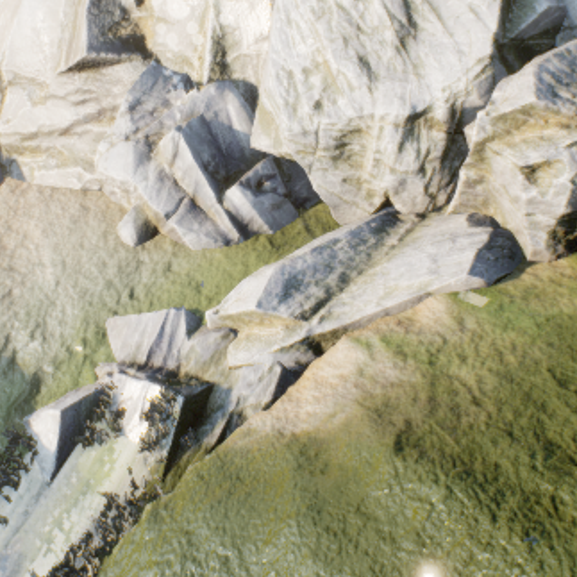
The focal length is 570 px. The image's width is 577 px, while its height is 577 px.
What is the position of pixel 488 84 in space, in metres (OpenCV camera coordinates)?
(3.21, -3.36, 9.52)

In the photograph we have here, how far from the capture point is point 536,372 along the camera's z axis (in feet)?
25.9

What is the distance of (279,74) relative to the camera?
11023mm

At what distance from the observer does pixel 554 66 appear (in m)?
8.64

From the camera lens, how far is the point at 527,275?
9211 mm

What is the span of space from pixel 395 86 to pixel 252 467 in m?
6.58

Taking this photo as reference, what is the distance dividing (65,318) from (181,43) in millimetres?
7147

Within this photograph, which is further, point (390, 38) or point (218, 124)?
point (218, 124)

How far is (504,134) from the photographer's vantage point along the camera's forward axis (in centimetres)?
885

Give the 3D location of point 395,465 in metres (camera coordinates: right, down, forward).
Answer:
(1.15, 1.94, 7.35)

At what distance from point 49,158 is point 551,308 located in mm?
12337

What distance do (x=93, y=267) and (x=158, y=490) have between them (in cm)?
565

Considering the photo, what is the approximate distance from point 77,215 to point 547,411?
427 inches

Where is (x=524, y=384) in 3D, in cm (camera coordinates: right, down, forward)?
(276, 106, 783)

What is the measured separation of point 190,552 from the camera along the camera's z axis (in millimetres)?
7509

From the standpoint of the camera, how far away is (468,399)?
26.1 ft

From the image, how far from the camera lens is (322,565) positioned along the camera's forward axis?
687 centimetres

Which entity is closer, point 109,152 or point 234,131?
point 234,131

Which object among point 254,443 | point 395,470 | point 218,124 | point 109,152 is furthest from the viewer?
point 109,152

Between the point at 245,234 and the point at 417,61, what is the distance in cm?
475

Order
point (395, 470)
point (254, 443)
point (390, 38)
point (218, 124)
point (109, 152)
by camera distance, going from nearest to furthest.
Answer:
point (395, 470)
point (254, 443)
point (390, 38)
point (218, 124)
point (109, 152)

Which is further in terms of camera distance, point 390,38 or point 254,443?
point 390,38

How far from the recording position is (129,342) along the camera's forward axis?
36.5 ft
